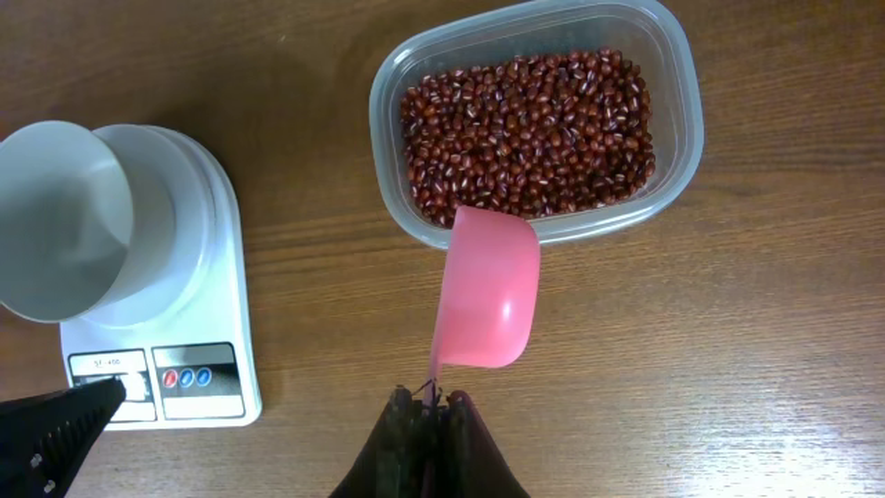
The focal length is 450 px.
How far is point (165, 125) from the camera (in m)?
0.353
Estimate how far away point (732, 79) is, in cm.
27.5
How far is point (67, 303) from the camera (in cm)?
28.5
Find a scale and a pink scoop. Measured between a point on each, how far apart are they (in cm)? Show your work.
Scale: pixel (163, 339), depth ~ 32.3 cm
Pink scoop: pixel (492, 260), depth ~ 10.9 cm
Gap in the image plane ~ 22.1 cm
Depth gap = 32.3 - 10.9 = 21.4 cm
Total distance = sqrt(gap in the image plane**2 + depth gap**2) = sqrt(22.1**2 + 21.4**2) = 30.8 cm
